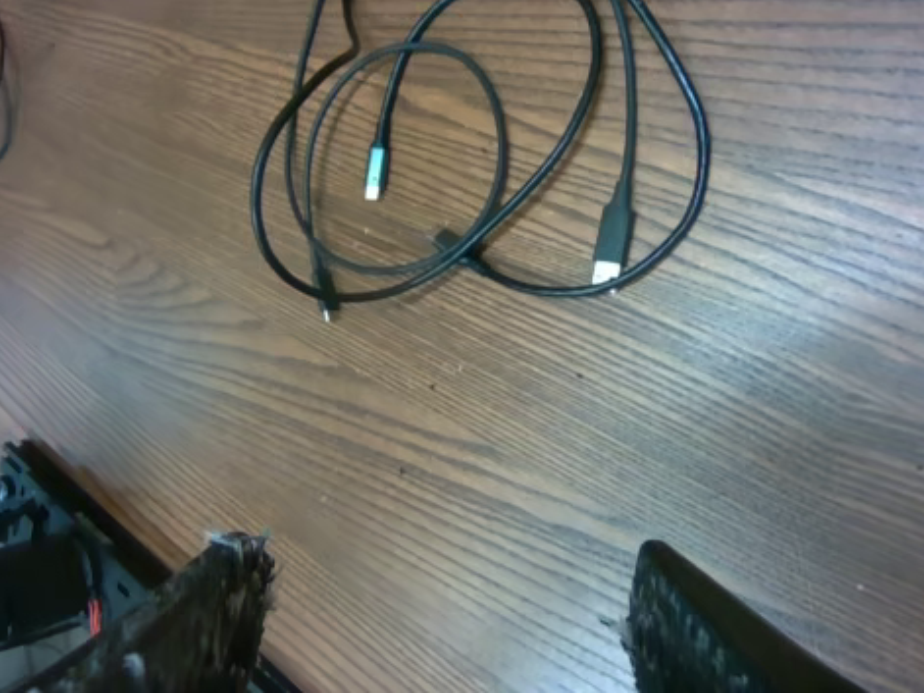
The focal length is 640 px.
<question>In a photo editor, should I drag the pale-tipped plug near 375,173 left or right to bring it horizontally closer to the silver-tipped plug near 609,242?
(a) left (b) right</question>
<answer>(b) right</answer>
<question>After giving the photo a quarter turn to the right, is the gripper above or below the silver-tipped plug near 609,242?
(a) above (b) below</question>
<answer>(a) above</answer>
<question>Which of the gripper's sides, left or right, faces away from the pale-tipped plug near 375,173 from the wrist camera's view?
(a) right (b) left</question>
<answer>(a) right</answer>
